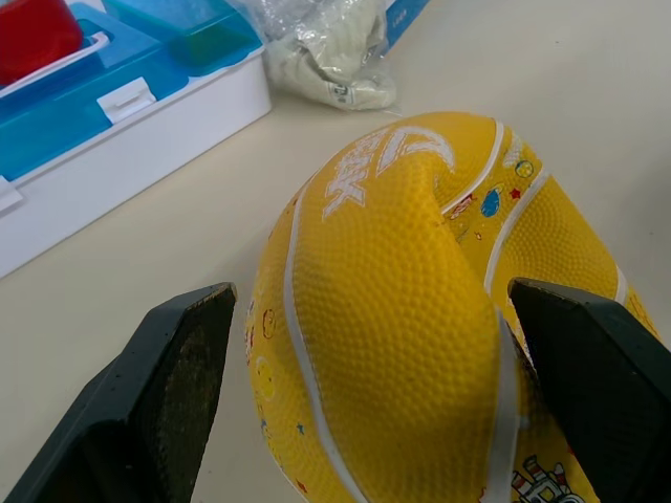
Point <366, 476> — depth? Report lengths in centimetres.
About 8.1cm.
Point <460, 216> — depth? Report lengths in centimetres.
About 11.5cm.
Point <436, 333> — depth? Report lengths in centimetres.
About 7.5cm.
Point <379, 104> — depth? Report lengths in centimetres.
About 38.2cm.
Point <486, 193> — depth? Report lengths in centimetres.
About 11.9cm.
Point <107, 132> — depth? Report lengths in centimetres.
About 30.2cm.
